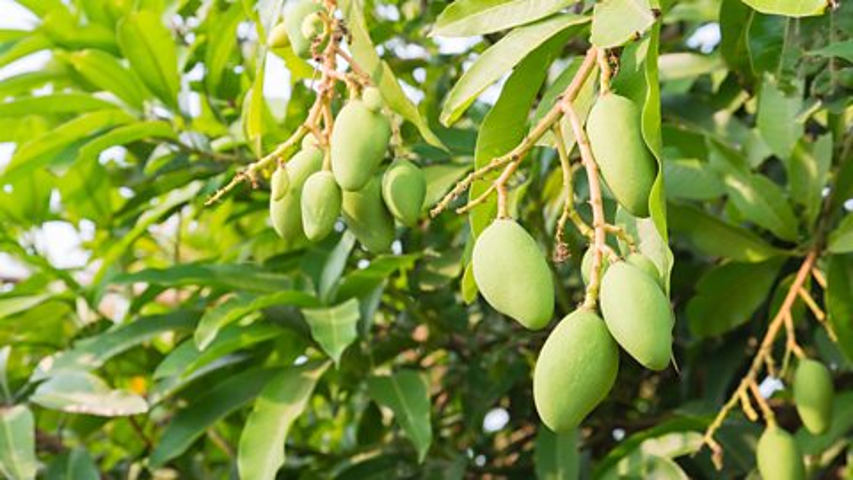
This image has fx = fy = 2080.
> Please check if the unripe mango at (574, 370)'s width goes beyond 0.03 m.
Yes
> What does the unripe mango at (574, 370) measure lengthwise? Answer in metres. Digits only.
0.1
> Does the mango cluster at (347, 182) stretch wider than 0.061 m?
Yes
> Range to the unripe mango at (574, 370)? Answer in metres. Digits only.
1.5
